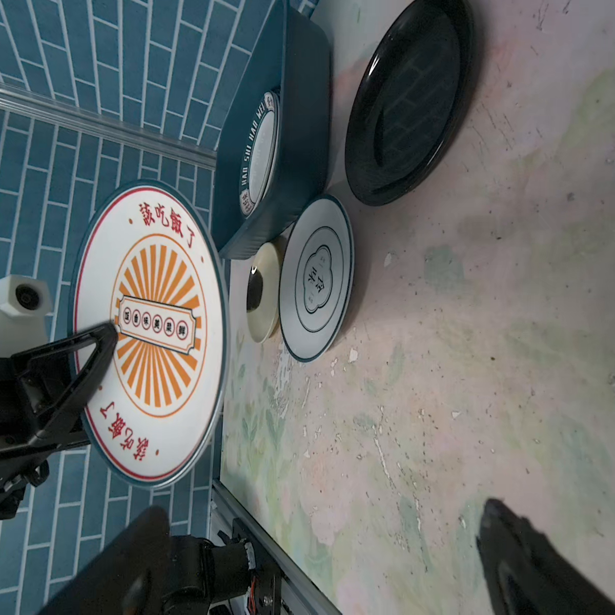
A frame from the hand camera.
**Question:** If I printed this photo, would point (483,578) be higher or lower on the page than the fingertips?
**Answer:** lower

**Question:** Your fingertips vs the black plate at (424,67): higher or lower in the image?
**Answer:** lower

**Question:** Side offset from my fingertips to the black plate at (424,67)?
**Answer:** 90 millimeters right

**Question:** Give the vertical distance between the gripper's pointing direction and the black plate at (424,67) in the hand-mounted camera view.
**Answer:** 134 millimeters up

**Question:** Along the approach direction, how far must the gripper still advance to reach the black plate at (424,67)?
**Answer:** ~275 millimeters

